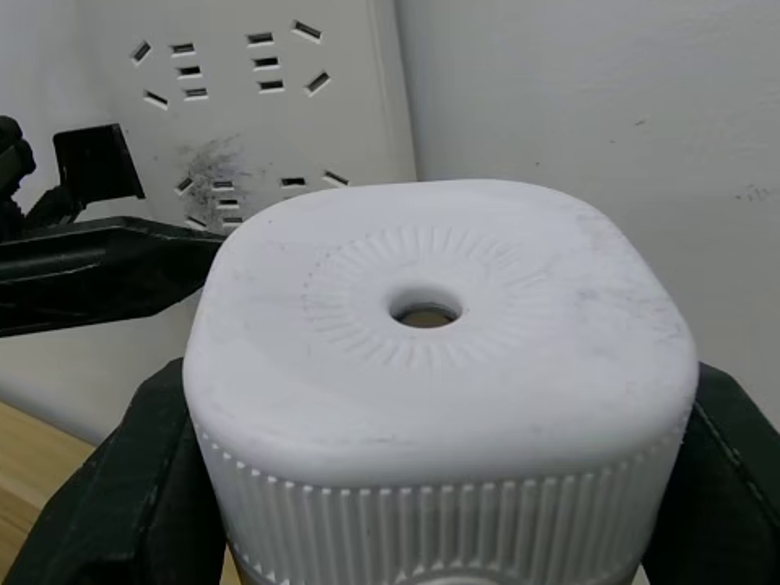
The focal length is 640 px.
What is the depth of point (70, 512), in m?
0.062
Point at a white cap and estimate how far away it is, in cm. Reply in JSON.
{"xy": [439, 494], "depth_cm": 6.0}
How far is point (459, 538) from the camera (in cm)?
6.3
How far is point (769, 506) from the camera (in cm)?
6.1
